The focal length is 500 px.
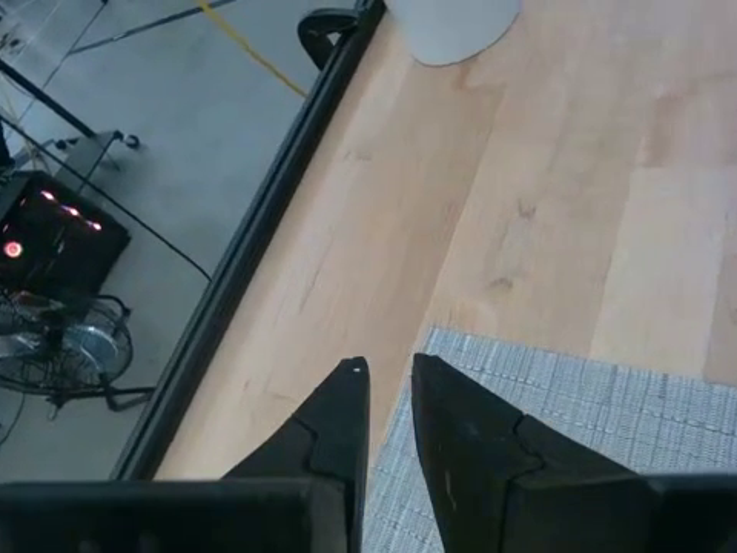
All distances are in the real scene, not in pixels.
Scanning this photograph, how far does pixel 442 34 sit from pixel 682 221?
0.735ft

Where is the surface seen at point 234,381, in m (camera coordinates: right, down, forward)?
(-0.097, 0.075, 0.350)

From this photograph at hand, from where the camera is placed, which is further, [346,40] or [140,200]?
[140,200]

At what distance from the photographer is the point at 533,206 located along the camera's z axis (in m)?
0.304

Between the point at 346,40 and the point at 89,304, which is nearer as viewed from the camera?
the point at 346,40

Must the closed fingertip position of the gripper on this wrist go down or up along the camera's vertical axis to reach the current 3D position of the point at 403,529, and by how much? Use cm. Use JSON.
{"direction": "down", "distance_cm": 10.6}

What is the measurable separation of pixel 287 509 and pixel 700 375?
24.1 cm

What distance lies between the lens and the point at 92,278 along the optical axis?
210.3cm

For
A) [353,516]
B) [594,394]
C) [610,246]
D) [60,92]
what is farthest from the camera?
[60,92]

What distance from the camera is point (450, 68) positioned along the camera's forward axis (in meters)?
0.403

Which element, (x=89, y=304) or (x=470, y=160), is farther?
(x=89, y=304)

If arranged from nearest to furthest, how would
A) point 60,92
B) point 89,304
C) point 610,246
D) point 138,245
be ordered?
point 610,246 < point 89,304 < point 138,245 < point 60,92

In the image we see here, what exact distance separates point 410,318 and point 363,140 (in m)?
0.176

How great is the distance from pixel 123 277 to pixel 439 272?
6.856ft

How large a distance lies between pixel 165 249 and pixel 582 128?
6.525 feet

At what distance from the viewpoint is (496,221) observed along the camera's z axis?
0.311 metres

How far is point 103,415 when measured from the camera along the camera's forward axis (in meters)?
1.720

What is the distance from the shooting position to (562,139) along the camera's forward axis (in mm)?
318

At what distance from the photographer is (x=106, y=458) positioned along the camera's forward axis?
1606 mm

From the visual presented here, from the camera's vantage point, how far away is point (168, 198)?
7.284 feet

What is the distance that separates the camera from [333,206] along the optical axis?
0.388 metres

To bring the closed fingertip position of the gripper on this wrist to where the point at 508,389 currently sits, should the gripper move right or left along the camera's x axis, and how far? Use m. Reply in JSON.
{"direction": "right", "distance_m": 0.068}

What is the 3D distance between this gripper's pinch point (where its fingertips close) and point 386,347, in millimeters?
196

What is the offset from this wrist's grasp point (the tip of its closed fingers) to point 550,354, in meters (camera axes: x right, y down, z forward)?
(0.088, 0.019, 0.147)

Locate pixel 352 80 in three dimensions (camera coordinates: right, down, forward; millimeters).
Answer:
(-16, -180, 459)

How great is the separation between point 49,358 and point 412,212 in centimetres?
156.6

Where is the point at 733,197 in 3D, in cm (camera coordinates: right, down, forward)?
(17.8, -3.9, 25.3)
